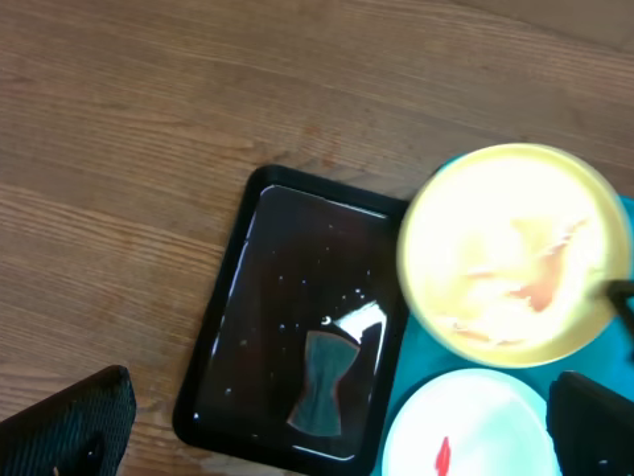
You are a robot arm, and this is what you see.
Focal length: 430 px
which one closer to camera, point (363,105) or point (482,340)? point (482,340)
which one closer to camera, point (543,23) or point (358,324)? point (358,324)
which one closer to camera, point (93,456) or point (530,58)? point (93,456)
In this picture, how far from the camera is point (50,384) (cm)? 42.0
